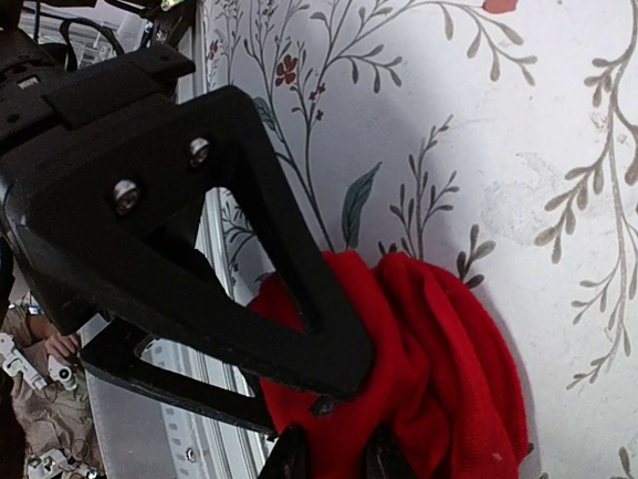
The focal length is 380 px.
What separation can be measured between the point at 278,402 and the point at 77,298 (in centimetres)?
6.8

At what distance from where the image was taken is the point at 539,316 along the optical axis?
78mm

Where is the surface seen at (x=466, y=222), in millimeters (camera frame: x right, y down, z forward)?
(38, -4, 94)

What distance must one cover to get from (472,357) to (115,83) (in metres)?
0.109

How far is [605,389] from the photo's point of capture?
0.208 feet

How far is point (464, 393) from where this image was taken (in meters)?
0.080

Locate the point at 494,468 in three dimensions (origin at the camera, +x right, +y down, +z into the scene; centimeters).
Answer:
(4.2, 5.5, 7.3)

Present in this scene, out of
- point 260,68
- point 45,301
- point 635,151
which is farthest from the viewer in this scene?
point 260,68

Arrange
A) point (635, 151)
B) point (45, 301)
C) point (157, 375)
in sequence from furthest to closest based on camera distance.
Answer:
point (157, 375)
point (45, 301)
point (635, 151)

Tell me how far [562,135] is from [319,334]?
0.075m

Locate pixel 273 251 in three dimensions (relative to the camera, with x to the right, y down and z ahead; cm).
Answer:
(-1.1, 0.3, 9.1)

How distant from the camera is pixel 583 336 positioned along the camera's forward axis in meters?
0.069

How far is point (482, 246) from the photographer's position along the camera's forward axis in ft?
0.296

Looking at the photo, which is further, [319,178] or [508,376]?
[319,178]

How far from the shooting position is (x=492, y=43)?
8.8 centimetres

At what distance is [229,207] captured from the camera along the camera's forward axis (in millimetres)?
180

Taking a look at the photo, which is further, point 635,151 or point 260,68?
point 260,68

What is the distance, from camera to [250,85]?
17.6cm

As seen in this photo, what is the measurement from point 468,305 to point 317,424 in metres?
0.048

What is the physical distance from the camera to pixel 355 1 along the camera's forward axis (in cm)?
12.7

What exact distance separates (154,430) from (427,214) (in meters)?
0.278

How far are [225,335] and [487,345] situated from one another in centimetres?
6.1

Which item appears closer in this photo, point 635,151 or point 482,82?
point 635,151
